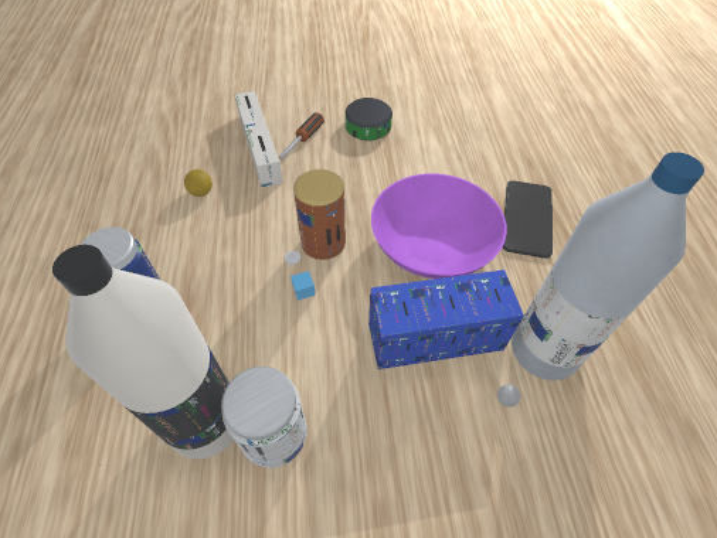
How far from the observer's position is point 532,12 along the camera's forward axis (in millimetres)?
1126

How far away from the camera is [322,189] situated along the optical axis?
0.61 m

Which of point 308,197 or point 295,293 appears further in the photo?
point 295,293

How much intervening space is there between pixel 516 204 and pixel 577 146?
206 mm

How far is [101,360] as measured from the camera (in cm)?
33.1

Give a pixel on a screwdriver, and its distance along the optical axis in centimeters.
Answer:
[305,130], 82.7 centimeters

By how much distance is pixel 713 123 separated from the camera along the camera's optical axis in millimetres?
885

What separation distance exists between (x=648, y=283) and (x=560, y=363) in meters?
0.17

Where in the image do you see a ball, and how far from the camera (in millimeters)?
[197, 183], 732 millimeters

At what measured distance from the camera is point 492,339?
573 millimetres

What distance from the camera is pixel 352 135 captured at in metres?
0.85

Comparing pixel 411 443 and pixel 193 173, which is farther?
pixel 193 173

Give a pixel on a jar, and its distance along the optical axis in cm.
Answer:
[264, 416], 44.2 cm

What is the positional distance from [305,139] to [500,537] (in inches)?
25.98

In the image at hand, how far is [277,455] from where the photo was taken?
0.48m

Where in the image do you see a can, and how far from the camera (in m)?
(320, 213), 0.606 m

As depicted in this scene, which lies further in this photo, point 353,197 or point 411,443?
point 353,197

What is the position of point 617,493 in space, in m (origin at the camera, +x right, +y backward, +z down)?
(0.282, -0.509, 0.244)

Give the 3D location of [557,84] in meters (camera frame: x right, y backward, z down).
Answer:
(0.401, -0.955, -0.373)

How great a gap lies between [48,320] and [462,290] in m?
0.54

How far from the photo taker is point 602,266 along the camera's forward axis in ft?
1.35
